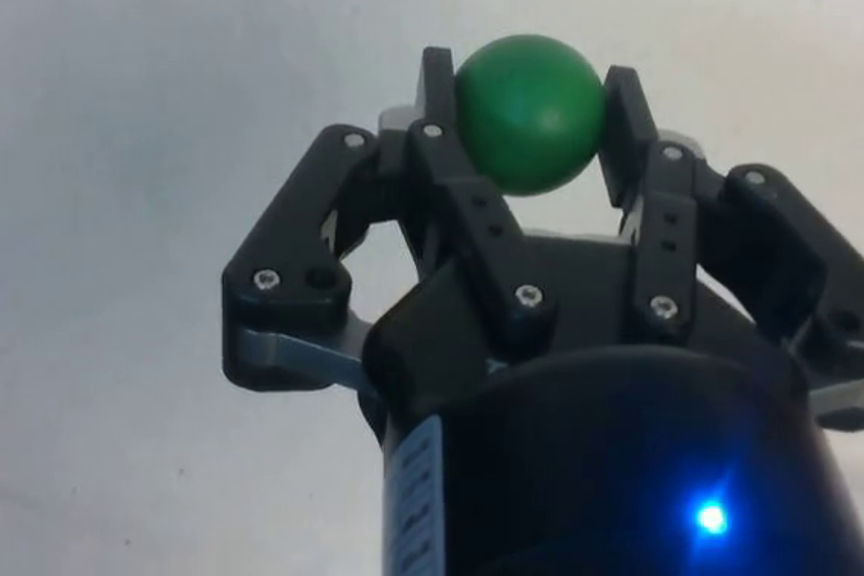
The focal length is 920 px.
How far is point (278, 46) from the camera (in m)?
0.40
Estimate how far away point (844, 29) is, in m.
0.41
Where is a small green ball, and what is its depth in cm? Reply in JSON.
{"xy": [528, 92], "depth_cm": 20.1}
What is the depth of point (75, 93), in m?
0.41
